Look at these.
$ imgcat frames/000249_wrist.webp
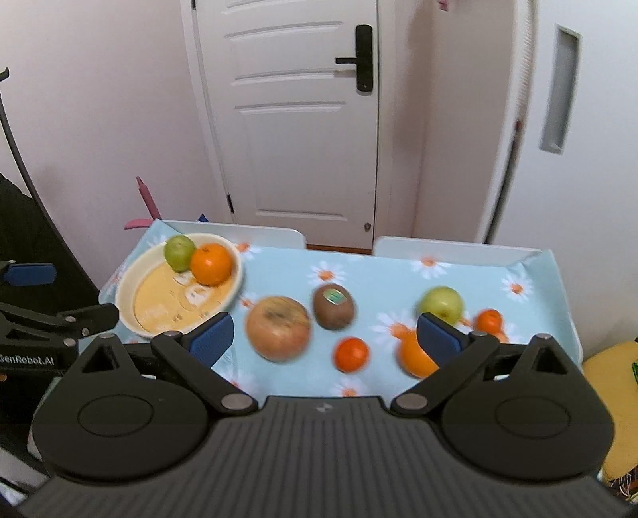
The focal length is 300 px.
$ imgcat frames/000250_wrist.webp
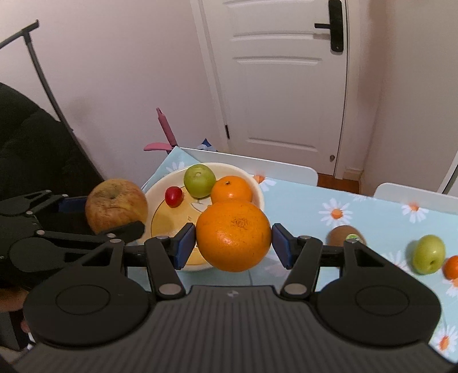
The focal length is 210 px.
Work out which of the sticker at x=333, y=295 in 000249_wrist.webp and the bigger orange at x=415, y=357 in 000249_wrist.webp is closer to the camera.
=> The bigger orange
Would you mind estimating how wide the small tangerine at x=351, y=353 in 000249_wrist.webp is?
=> 3.8 cm
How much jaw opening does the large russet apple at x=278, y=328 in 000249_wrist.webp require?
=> 6.9 cm
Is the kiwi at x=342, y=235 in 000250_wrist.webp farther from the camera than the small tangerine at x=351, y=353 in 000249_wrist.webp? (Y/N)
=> N
